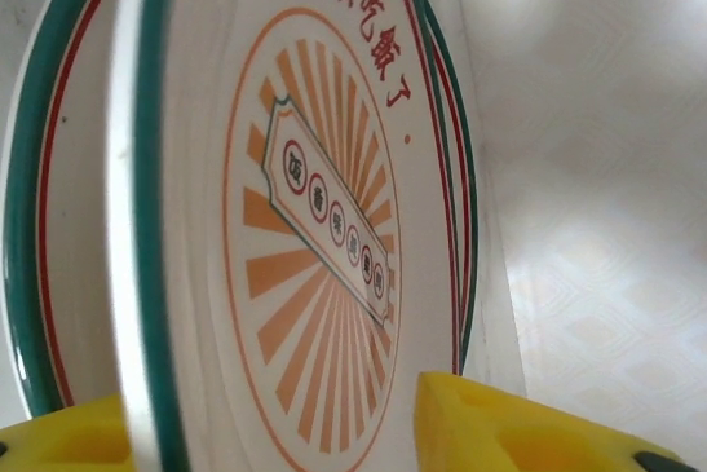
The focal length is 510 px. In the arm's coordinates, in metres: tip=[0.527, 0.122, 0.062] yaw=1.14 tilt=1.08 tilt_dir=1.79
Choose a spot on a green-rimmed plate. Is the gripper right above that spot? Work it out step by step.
Green-rimmed plate: pixel (60, 189)
Spot straight below the gripper: (157, 364)
Gap right in the image ≈ -0.037 m
Gap up in the image ≈ 0.037 m
Image right, in the arm's axes = (cos(yaw), sin(yaw)) = (cos(1.14), sin(1.14)) = (0.418, 0.909)
Image up, in the arm's axes = (-sin(yaw), cos(yaw)) = (-0.909, 0.418)
Move = gap right × image right + gap up × image up = -0.037 × (0.418, 0.909) + 0.037 × (-0.909, 0.418) = (-0.049, -0.018) m
Goal = tip + move = (0.527, 0.122) + (-0.049, -0.018) = (0.478, 0.104) m
Distance to move = √((-0.049)² + (-0.018)²) = 0.052 m
Lined up (within 0.02 m)? 0.052 ≥ 0.02, so no
